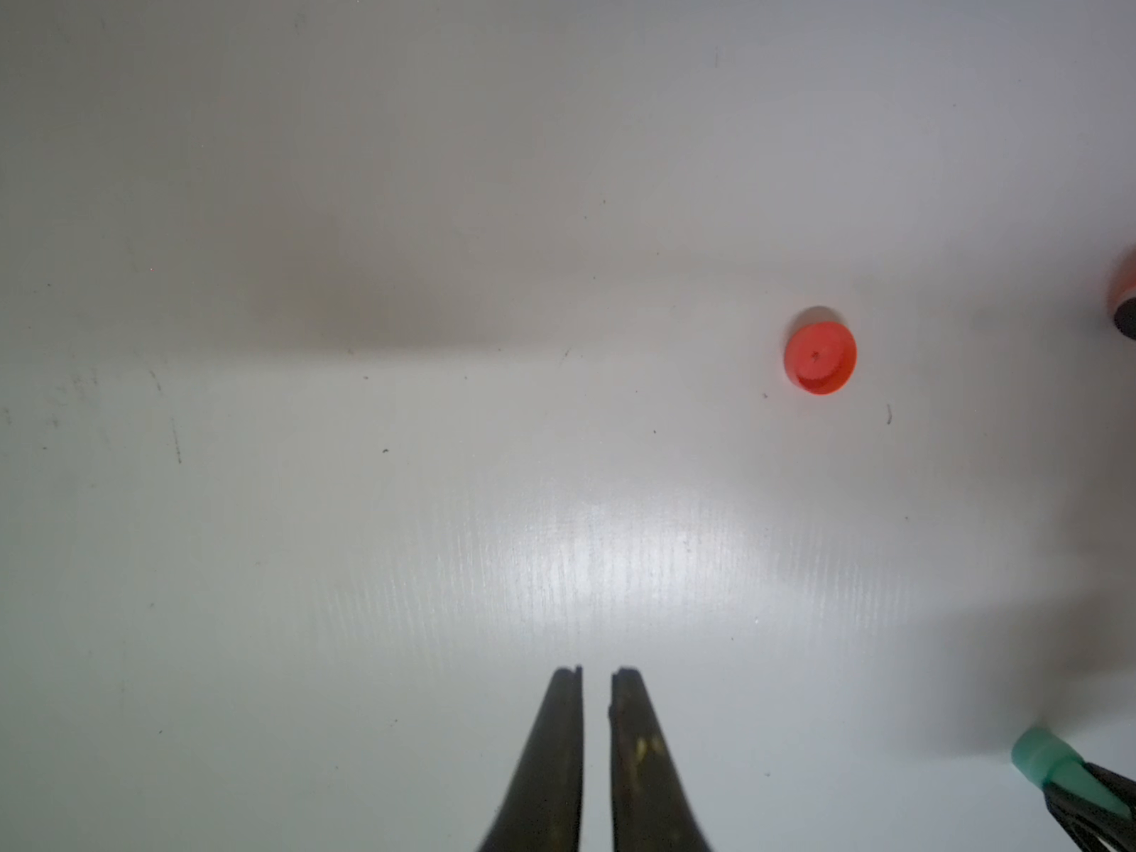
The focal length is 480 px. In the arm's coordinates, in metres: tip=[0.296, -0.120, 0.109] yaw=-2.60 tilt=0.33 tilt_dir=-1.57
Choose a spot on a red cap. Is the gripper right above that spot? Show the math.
Red cap: pixel (821, 356)
Spot straight below the gripper: (556, 512)
Offset right in the picture ≈ 0.105 m
Offset up in the picture ≈ 0.057 m
Picture right, in the arm's axes = (cos(yaw), sin(yaw)) = (cos(-2.60), sin(-2.60)) = (-0.857, -0.516)
Picture up, in the arm's axes = (-sin(yaw), cos(yaw)) = (0.516, -0.857)
Move = offset right × picture right + offset up × picture up = 0.105 × (-0.857, -0.516) + 0.057 × (0.516, -0.857) = (-0.061, -0.103) m
Target = tip + move = (0.296, -0.120) + (-0.061, -0.103) = (0.235, -0.223) m
Distance to move = √((-0.061)² + (-0.103)²) = 0.120 m
Lined up (within 0.02 m)? 0.120 ≥ 0.02, so no
